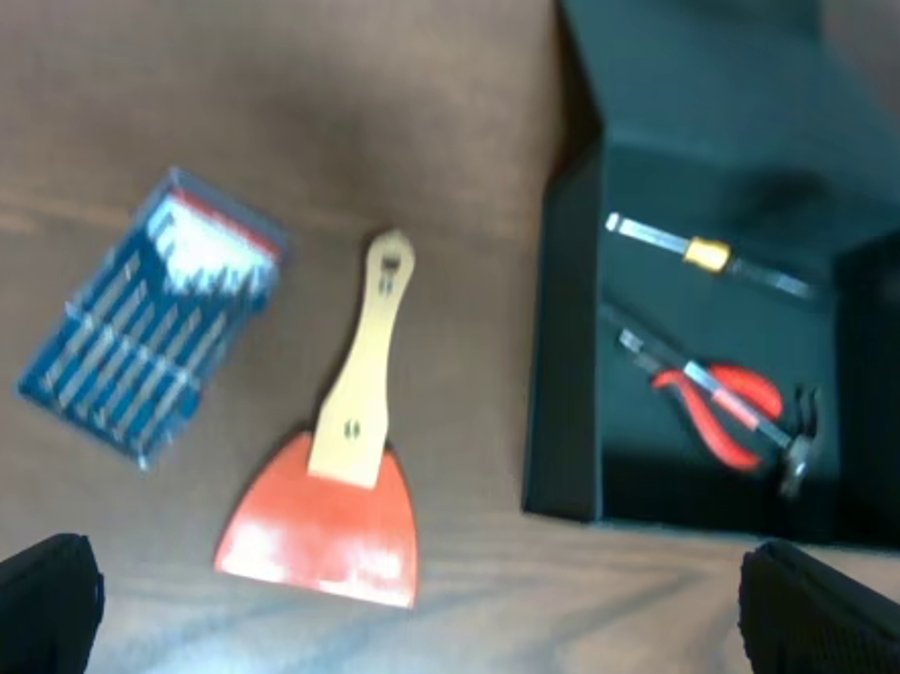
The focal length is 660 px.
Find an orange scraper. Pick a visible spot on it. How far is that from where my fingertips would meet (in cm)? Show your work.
Where the fingertips would meet: pixel (415, 576), depth ≈ 9.5 cm
Orange scraper: pixel (320, 534), depth ≈ 31.3 cm
Forward = object depth - fingertip depth = 31.3 - 9.5 = 21.8 cm
Right of the fingertips ≈ -4.7 cm
Down from the fingertips ≈ 5.7 cm
Total distance = √(forward² + right² + down²) = √(21.8² + (-4.7)² + 5.7²) = 23.0 cm
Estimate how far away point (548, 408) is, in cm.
33.4
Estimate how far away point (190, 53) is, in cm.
36.2
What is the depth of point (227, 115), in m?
0.359
